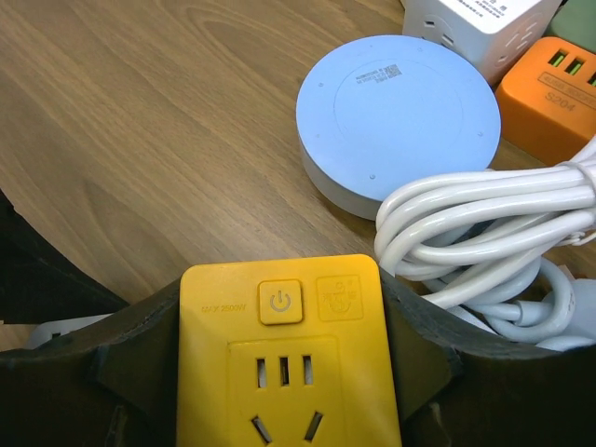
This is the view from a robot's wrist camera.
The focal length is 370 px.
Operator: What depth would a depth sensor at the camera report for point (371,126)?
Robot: 6.9 inches
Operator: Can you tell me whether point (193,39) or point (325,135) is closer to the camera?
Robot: point (325,135)
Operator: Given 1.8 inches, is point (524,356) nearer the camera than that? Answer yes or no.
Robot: no
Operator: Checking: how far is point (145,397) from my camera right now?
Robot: 3.4 inches
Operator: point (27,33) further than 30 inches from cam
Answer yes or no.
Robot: no
